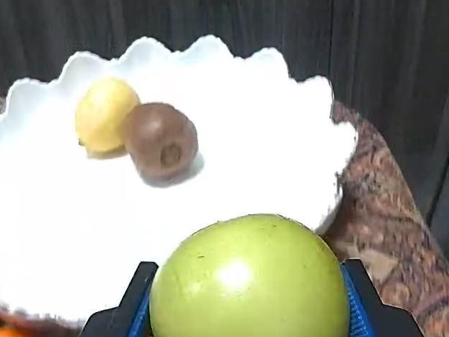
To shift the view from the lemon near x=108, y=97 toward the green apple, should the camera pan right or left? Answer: right
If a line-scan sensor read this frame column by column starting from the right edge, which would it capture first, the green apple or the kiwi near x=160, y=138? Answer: the green apple
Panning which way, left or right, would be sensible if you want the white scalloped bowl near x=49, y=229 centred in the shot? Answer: left
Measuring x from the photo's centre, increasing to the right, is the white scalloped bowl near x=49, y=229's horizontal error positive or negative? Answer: negative
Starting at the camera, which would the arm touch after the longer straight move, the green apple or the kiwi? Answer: the kiwi
